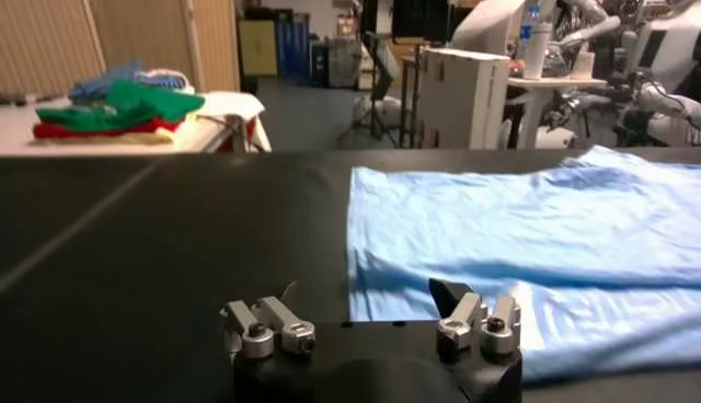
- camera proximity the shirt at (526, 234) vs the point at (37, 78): shirt at (526, 234)
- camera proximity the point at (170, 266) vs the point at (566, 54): point at (170, 266)
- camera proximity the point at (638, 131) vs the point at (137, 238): point at (137, 238)
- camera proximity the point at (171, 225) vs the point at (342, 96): point at (171, 225)
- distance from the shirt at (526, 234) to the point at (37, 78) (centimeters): 230.3
